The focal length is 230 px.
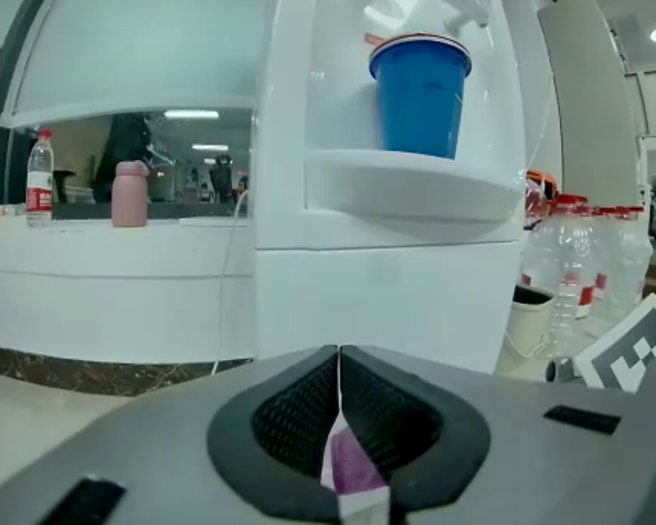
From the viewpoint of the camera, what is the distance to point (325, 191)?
0.420 ft

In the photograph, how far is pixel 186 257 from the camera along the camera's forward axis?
40.6cm

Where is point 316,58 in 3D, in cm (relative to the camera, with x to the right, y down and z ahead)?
(-1.0, -15.0, 13.2)

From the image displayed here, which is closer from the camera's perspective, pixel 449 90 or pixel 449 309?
pixel 449 90

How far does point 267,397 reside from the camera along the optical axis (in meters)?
0.069

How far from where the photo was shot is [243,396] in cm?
7.0

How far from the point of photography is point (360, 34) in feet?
0.454

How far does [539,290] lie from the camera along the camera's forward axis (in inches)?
20.80

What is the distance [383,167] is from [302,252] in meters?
0.067

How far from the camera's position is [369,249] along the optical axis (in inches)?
5.87

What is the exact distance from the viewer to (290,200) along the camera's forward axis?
0.127m

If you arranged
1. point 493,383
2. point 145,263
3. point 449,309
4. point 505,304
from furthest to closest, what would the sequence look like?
1. point 145,263
2. point 505,304
3. point 449,309
4. point 493,383

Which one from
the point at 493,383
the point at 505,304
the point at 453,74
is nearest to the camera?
the point at 493,383

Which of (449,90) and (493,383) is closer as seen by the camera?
(493,383)

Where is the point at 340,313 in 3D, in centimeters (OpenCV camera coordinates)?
(0.9, 3.4, 15.3)

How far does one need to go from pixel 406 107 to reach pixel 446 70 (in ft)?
0.115

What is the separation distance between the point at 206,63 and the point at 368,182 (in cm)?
89.0

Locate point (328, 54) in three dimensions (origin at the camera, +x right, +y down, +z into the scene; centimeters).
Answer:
(-0.1, -15.8, 13.4)

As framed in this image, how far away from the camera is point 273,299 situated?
0.449 ft

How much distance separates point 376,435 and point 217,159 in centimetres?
98.7

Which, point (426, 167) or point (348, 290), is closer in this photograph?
point (426, 167)

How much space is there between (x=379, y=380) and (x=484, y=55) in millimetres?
360
